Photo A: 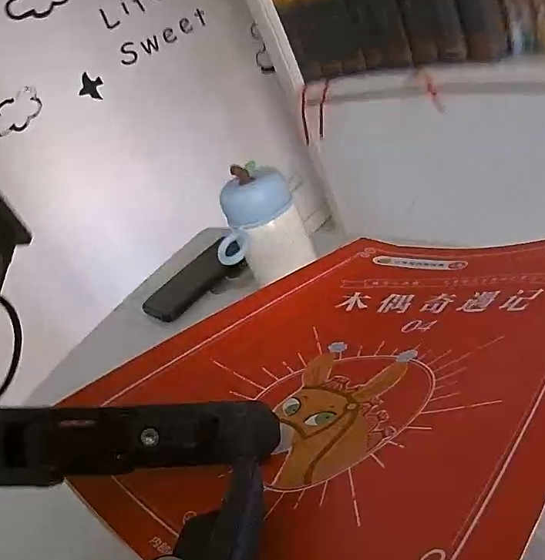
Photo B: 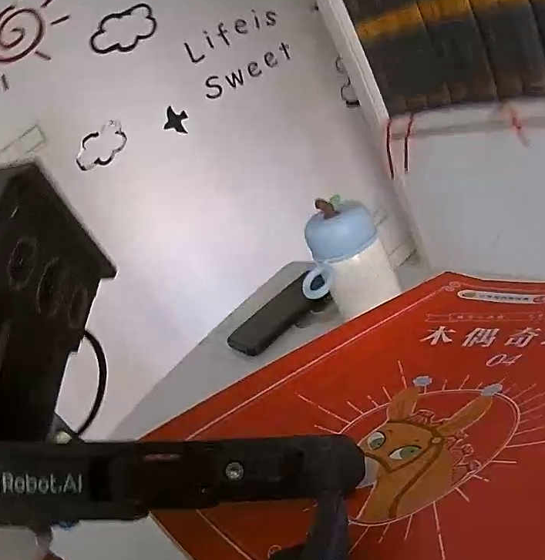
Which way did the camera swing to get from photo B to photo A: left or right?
Right

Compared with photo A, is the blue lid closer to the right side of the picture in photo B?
Yes

